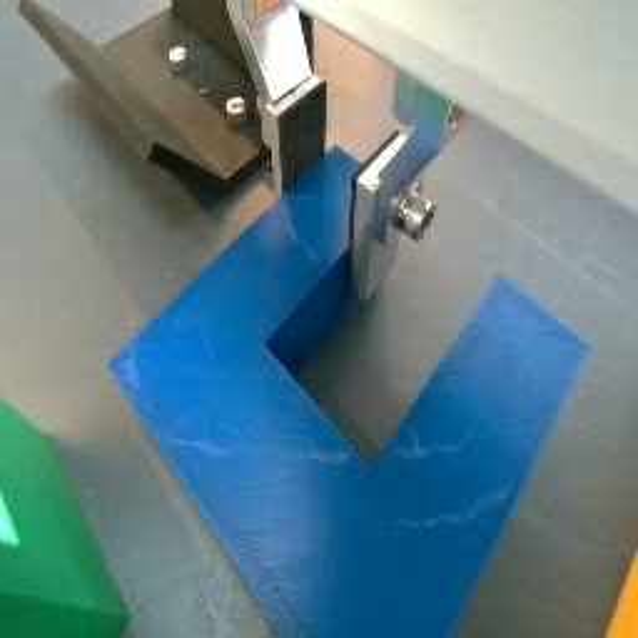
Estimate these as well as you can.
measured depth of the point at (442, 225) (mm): 173
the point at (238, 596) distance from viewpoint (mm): 114
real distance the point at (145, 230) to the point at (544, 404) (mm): 163
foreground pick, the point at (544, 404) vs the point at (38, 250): point at (544, 404)
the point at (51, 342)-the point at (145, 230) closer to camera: point at (51, 342)
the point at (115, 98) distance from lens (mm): 154
